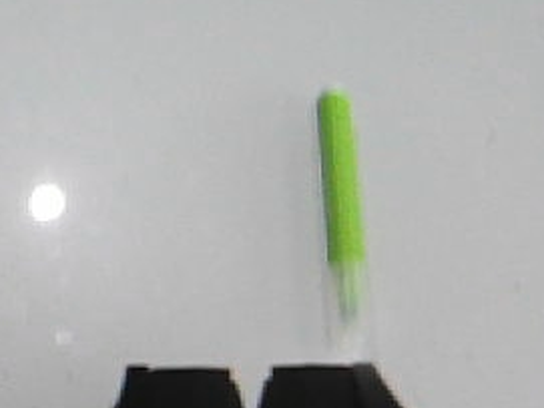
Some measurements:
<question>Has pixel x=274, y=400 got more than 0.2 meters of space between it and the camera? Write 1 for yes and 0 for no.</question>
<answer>0</answer>
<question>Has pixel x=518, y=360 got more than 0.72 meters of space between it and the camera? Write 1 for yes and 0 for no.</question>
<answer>0</answer>
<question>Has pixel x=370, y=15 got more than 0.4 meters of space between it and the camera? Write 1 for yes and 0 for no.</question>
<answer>1</answer>
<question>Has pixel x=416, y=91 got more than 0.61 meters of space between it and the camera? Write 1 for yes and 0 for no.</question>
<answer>0</answer>
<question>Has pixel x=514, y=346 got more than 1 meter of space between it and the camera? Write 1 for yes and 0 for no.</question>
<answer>0</answer>
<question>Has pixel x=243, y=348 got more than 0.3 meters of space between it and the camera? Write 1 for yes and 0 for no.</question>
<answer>1</answer>
